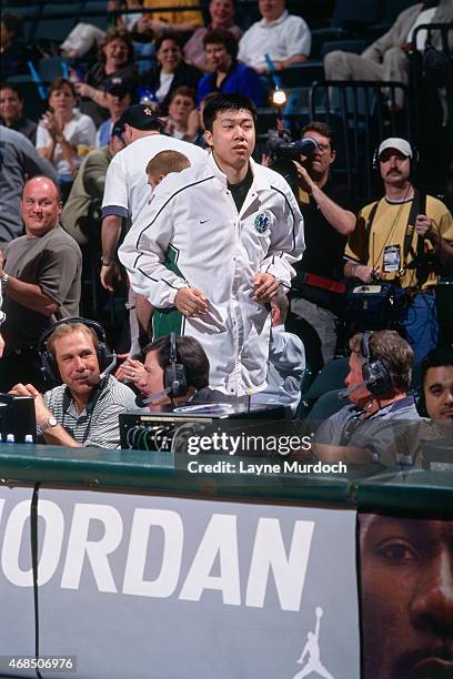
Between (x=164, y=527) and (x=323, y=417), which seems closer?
(x=164, y=527)

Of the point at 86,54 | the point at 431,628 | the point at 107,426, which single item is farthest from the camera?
the point at 86,54

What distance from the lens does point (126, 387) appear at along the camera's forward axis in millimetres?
7739

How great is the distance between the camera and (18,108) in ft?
48.5

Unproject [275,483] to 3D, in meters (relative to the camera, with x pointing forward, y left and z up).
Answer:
(5.65, -0.13, -0.37)

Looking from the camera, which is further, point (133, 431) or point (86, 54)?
point (86, 54)

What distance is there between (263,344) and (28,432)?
2311 millimetres

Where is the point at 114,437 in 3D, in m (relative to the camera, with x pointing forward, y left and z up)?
(7.43, 0.38, -0.34)

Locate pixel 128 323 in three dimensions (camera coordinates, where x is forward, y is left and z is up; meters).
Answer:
(10.07, 0.46, 0.07)

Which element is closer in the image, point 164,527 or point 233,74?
point 164,527

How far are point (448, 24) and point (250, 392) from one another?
3902 millimetres

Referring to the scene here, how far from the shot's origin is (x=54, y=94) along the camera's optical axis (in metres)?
14.6

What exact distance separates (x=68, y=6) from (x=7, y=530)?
14.1m

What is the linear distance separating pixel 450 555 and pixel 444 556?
17 millimetres

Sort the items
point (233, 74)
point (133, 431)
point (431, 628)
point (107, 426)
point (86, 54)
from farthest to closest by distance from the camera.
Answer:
point (86, 54), point (233, 74), point (107, 426), point (133, 431), point (431, 628)

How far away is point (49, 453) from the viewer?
625cm

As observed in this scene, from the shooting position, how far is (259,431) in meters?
6.06

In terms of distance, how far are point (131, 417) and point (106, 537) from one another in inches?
17.7

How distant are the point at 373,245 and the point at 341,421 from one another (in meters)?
2.80

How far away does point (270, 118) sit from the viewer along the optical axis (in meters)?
10.5

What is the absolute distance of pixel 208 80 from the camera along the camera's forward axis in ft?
43.1

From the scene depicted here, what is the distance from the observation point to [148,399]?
22.8 ft

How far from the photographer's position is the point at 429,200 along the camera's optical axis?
9679 mm
